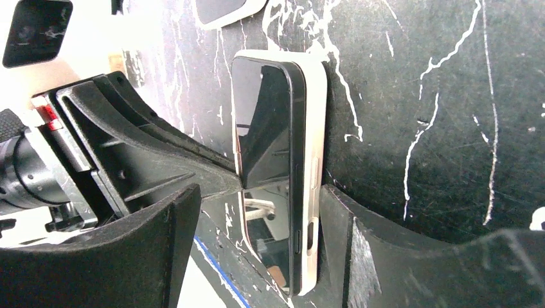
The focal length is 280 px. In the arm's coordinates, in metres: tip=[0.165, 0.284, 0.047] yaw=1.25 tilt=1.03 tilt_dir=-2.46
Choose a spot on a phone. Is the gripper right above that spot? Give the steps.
Phone: pixel (279, 85)
Spot straight below the gripper: (276, 183)
Gap right in the picture: about 0.006 m
Gap up in the picture: about 0.055 m
Picture right, in the arm's axes = (cos(yaw), sin(yaw)) = (cos(1.25), sin(1.25)) = (0.315, 0.949)
Picture up, in the arm's axes = (-sin(yaw), cos(yaw)) = (-0.949, 0.315)
Move = gap right * picture right + gap up * picture up = 0.006 * (0.315, 0.949) + 0.055 * (-0.949, 0.315) = (-0.050, 0.023) m
New position = tip + move = (0.165, 0.284) + (-0.050, 0.023) = (0.115, 0.307) m
Distance to move = sqrt((-0.050)^2 + 0.023^2) = 0.055 m
Lined up (within 0.02 m)? 0.055 >= 0.02, so no
